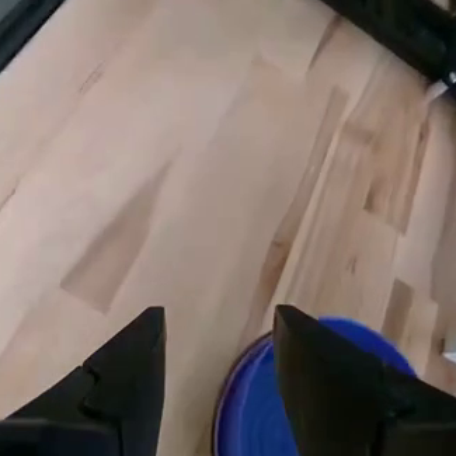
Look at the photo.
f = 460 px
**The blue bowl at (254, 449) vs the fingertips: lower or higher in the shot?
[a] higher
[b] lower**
[b]

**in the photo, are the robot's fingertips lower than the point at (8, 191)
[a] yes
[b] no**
[a]

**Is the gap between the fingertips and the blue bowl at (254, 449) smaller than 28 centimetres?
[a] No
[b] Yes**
[b]

